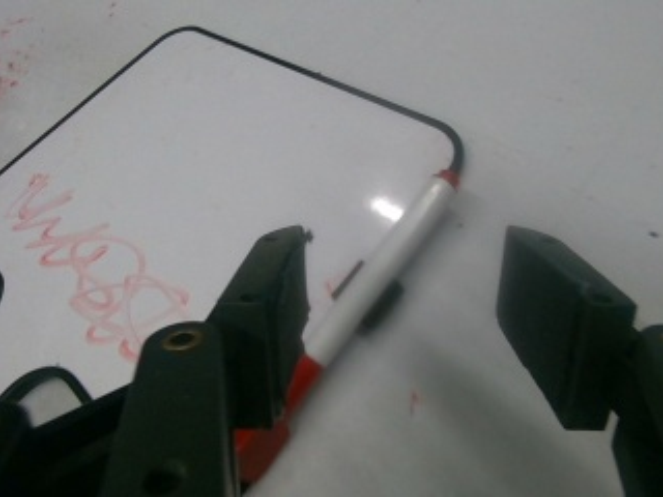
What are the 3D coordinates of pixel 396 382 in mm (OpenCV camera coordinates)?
(20, 41, 136)

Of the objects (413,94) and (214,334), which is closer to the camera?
(214,334)

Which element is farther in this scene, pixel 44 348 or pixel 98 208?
pixel 98 208

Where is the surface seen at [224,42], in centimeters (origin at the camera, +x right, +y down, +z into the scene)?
(-5.8, -11.3, 25.2)

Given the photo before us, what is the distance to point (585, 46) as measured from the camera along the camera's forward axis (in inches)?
7.10

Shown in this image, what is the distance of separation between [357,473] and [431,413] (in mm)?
27

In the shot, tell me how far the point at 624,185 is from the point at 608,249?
2.6 centimetres

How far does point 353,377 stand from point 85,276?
0.398 ft

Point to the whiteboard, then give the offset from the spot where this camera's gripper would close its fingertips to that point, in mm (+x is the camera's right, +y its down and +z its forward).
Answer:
(199,164), offset (-76, -44, 95)

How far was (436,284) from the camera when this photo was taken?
14.8 centimetres

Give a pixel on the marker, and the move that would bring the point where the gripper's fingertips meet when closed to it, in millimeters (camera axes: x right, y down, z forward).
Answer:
(386,272), offset (1, 2, 40)

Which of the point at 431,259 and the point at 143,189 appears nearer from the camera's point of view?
the point at 431,259

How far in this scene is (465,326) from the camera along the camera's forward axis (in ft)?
0.454

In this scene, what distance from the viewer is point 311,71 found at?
8.58 inches

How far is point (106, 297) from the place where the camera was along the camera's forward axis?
0.182 m

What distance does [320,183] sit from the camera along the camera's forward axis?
181 millimetres

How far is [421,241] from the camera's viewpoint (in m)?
0.157

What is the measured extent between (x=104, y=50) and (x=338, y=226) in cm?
22.1

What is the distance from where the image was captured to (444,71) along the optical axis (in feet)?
0.645
